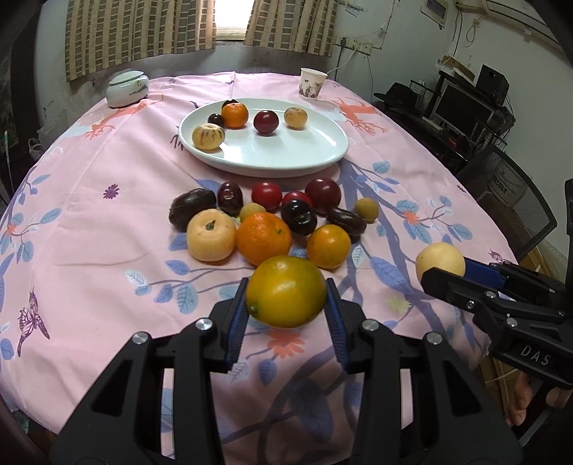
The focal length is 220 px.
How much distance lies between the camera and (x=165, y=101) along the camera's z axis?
1.383 feet

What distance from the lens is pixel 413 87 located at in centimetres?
112.8

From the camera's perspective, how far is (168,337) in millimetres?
73

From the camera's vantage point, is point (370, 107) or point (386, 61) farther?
point (386, 61)

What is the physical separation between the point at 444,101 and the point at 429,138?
0.579 meters

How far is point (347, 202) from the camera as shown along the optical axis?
0.853ft

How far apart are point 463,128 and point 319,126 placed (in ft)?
4.460

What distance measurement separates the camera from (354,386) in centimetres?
11.0

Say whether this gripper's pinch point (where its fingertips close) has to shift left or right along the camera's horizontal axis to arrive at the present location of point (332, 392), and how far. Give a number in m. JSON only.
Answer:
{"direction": "right", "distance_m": 0.029}

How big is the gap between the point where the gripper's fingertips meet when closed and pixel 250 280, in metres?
0.033

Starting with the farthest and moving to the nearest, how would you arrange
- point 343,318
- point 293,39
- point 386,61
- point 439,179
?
point 386,61
point 293,39
point 439,179
point 343,318

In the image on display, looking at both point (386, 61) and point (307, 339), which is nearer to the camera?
point (307, 339)

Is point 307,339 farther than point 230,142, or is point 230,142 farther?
point 230,142

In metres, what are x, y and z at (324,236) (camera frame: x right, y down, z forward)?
(0.031, 0.008, 0.177)

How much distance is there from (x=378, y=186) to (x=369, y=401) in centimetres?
29.5

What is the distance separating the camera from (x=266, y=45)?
2.709 feet

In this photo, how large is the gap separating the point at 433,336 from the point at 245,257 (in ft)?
0.459

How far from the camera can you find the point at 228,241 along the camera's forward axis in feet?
0.561

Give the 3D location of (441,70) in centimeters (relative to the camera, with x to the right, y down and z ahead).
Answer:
(105.2, -106.1, 91.5)

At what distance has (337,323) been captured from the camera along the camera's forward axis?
0.084 m

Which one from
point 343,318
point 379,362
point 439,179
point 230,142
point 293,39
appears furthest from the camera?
point 293,39

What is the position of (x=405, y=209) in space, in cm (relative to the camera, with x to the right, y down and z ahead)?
(16.5, -2.5, 27.2)

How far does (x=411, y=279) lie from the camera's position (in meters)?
0.197

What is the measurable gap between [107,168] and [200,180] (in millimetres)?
165

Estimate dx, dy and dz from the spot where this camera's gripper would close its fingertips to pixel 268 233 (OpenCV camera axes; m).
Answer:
(-0.013, -0.030, 0.033)

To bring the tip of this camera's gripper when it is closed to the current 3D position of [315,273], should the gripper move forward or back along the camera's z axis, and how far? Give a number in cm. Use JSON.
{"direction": "back", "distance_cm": 2.5}

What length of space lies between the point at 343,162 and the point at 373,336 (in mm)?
294
